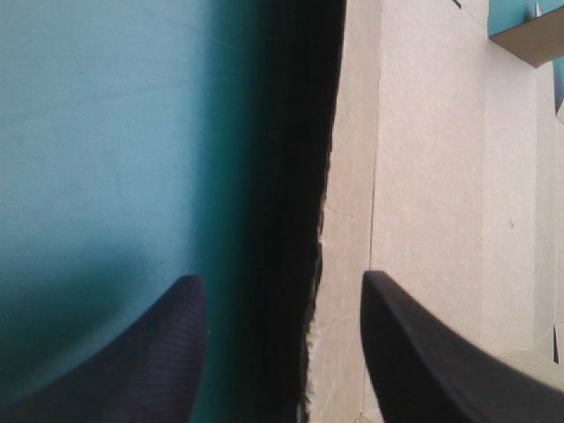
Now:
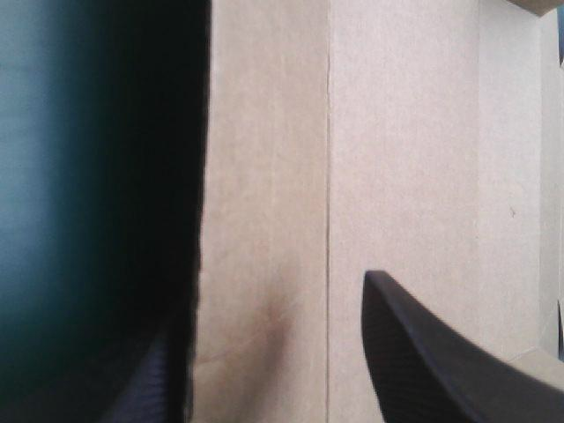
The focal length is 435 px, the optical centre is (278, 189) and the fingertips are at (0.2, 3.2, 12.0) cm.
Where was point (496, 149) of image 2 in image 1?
[498, 169]
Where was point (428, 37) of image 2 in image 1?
[447, 70]
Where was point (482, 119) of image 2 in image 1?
[487, 142]
